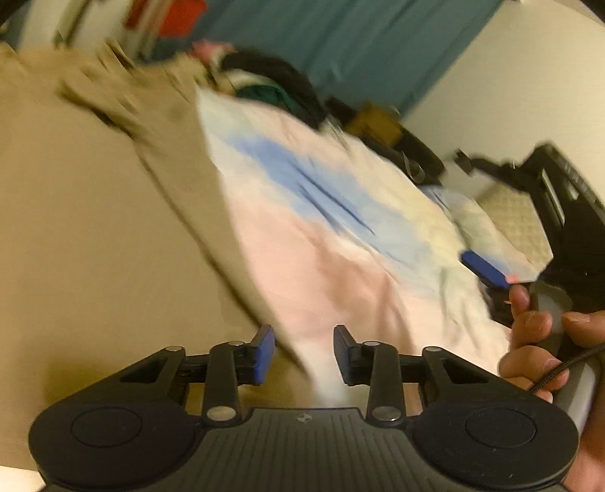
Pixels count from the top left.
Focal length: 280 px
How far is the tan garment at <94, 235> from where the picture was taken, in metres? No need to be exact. 0.17 m.
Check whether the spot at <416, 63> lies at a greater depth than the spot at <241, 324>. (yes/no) Yes.
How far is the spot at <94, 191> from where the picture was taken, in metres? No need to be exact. 0.19 m.
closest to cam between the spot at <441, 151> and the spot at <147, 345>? The spot at <147, 345>.
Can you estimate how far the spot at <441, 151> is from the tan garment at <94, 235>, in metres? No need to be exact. 1.94 m.
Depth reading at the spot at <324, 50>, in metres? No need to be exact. 1.29 m.
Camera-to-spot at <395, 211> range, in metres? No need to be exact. 0.57 m.
